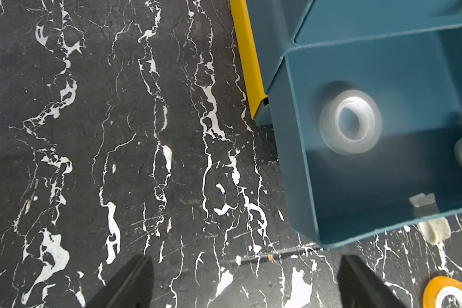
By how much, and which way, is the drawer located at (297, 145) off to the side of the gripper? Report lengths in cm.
right: 3.0

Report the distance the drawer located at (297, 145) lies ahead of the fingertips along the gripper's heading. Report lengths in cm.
7.1

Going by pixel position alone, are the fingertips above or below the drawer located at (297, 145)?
below

